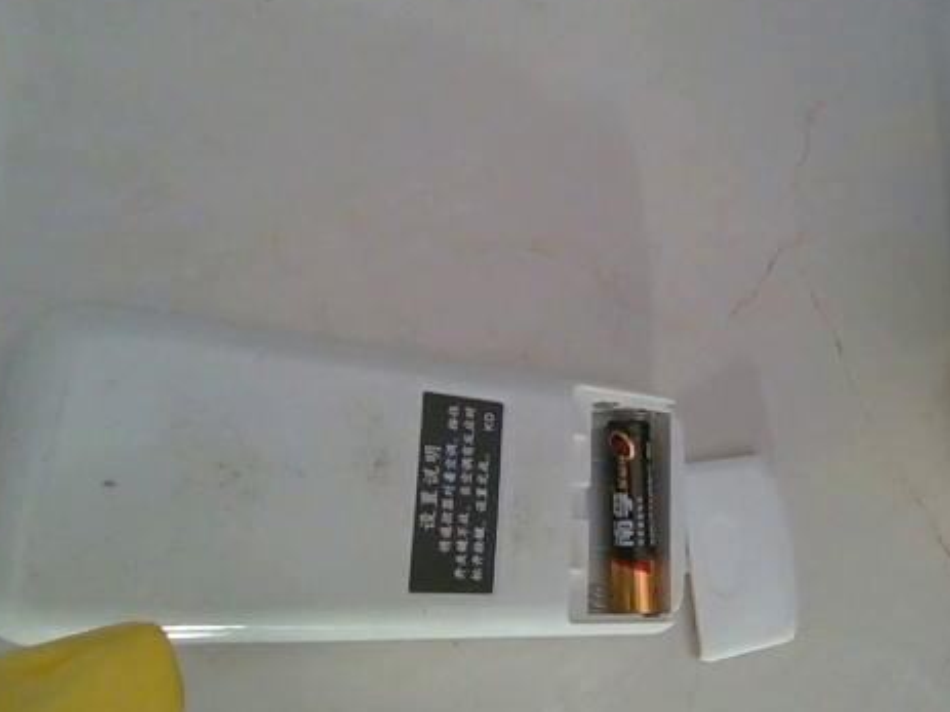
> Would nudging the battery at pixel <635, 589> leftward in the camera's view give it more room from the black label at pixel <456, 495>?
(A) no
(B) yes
A
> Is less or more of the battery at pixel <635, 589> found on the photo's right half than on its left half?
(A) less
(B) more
B
